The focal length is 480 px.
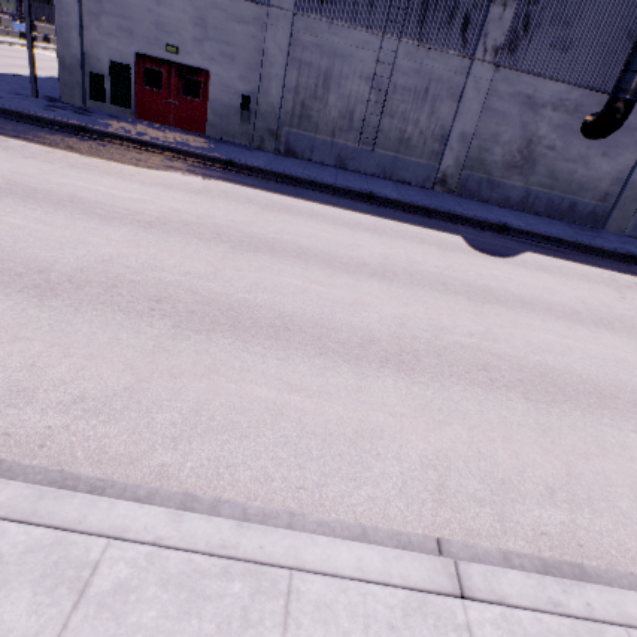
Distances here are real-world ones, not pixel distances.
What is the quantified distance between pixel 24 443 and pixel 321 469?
265 centimetres

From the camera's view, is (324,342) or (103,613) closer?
(103,613)

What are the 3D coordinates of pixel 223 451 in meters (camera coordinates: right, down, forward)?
(-0.92, 1.30, 4.48)

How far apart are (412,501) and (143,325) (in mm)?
4101

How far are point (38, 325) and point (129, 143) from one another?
13122 millimetres

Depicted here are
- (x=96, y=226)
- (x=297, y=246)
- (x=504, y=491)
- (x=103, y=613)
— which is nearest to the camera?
(x=103, y=613)

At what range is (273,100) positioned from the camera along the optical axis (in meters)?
20.7

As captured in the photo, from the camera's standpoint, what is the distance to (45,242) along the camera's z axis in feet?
26.9

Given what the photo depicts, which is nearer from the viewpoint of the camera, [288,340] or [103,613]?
[103,613]

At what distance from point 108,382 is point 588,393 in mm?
6818

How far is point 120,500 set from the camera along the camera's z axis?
3.38 m

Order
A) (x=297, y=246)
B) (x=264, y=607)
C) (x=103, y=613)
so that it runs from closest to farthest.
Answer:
(x=103, y=613) < (x=264, y=607) < (x=297, y=246)

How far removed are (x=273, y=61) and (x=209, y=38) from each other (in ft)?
8.61

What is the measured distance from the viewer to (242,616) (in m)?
2.78

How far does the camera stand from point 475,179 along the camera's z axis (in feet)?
71.0

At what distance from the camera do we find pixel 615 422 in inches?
259

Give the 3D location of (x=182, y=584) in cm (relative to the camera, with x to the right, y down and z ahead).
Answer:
(-88, 172, 291)

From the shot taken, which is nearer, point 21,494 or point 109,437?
point 21,494

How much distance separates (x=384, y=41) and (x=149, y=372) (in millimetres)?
18782

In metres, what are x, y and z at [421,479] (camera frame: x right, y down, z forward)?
(1.05, 1.65, 4.67)

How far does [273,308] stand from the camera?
7708mm

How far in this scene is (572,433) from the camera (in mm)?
6078

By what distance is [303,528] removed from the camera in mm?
3732
